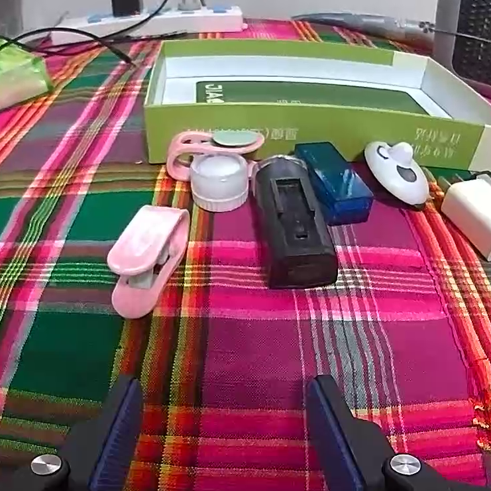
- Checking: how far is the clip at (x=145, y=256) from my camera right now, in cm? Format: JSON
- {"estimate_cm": 13.5}
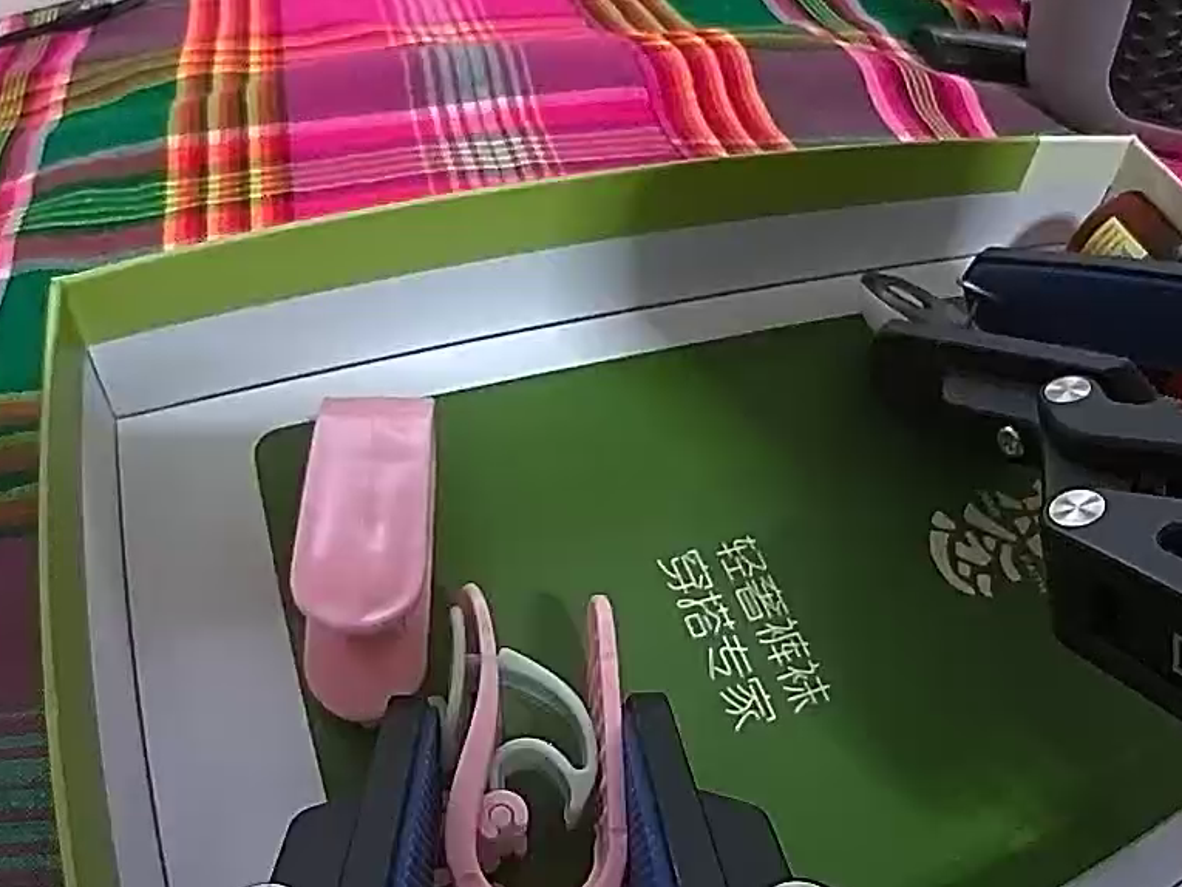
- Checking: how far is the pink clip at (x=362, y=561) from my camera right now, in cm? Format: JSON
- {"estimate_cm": 12.0}
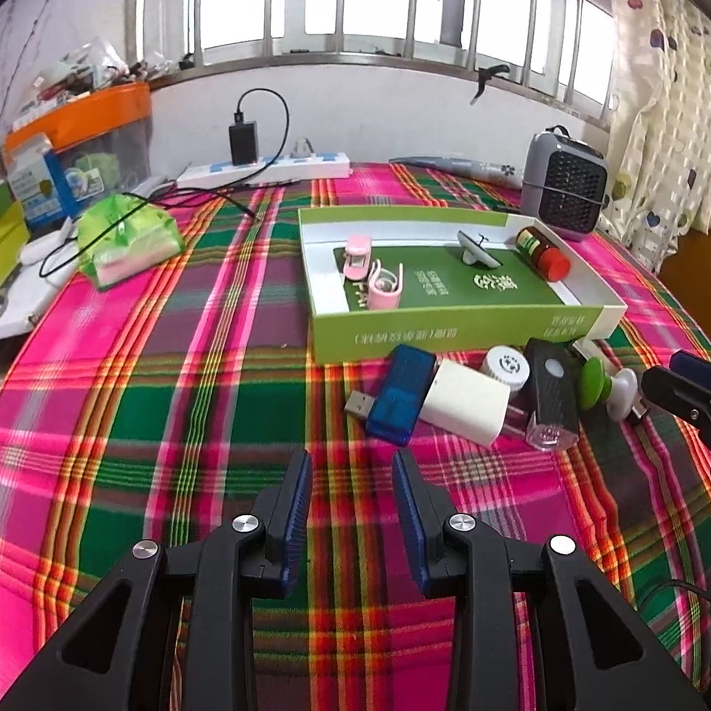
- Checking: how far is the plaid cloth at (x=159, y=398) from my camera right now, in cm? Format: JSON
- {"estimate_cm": 16.7}
